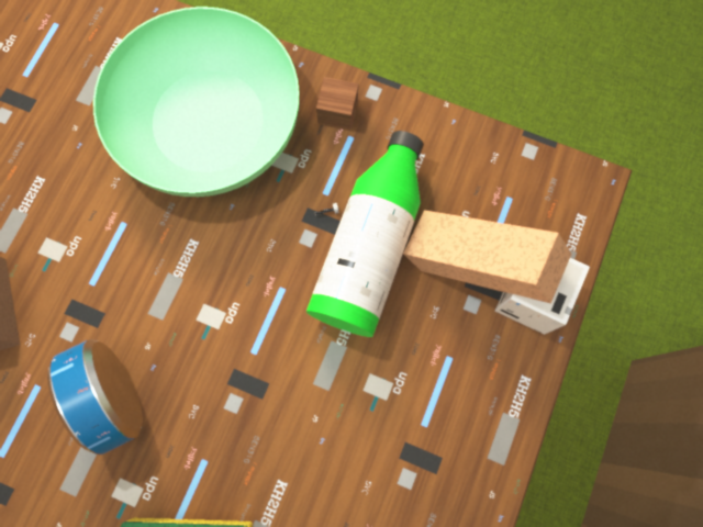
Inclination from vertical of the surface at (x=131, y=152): 48 deg
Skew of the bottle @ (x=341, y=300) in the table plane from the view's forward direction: 20 deg
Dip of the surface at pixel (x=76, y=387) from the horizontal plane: 5 deg
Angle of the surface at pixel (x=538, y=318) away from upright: 1 deg
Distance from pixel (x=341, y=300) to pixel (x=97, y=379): 19 cm
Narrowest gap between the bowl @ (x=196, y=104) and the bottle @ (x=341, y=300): 7 cm
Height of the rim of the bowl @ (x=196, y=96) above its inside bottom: 5 cm
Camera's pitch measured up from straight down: 14 deg
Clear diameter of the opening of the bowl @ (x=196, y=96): 18 cm
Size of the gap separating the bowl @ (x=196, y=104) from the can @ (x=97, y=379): 13 cm
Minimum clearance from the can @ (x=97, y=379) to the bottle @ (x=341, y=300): 16 cm
